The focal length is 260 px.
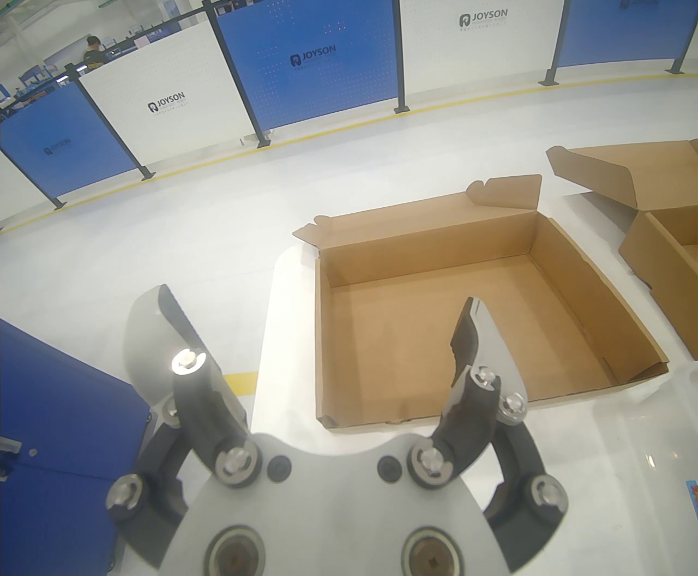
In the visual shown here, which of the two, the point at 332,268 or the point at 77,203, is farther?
the point at 77,203

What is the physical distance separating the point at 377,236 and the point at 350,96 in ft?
9.619

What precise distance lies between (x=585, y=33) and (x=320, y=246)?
373.7cm

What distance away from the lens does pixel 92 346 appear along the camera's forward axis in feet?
4.704

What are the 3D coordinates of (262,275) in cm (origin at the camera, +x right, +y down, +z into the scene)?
(-45.5, -8.0, 155.9)

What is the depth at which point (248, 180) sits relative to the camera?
242.3cm

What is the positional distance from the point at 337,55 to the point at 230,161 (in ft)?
4.893

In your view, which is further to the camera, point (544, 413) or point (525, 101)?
point (525, 101)

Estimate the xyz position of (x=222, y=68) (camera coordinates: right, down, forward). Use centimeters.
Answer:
(-110.6, -209.5, 236.5)

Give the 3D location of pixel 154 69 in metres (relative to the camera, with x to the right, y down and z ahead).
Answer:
(-1.759, -2.095, 2.315)

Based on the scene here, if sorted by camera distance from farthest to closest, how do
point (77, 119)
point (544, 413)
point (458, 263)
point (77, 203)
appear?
point (77, 203)
point (77, 119)
point (458, 263)
point (544, 413)

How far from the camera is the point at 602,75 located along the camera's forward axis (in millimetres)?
2363

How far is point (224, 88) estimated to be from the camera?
250.8cm

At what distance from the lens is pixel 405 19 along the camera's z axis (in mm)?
2114

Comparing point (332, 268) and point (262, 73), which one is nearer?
point (332, 268)

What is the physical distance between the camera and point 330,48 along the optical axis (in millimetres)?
2276

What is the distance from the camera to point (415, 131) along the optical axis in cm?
236.9

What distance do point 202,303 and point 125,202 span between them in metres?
2.236

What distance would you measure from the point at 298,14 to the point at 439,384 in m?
3.026

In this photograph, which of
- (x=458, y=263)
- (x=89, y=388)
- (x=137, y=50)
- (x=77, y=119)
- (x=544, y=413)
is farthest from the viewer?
(x=77, y=119)

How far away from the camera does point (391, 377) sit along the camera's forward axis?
310 millimetres

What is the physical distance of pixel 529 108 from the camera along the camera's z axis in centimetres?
221.9

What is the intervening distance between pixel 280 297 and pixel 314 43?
9.402 feet
